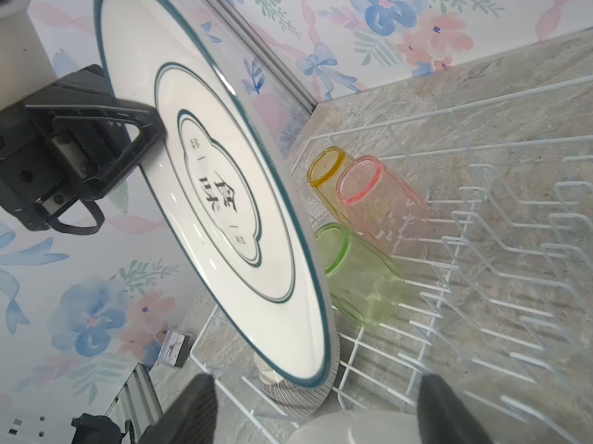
Are the jaws located left of the plate at (x=216, y=176) in this frame?
Answer: No
Is the pink tumbler situated to the left of the gripper?
Answer: No
To get to the pink tumbler, which way along the depth axis does the plate at (x=216, y=176) move, closer to the camera or farther from it?
Answer: farther
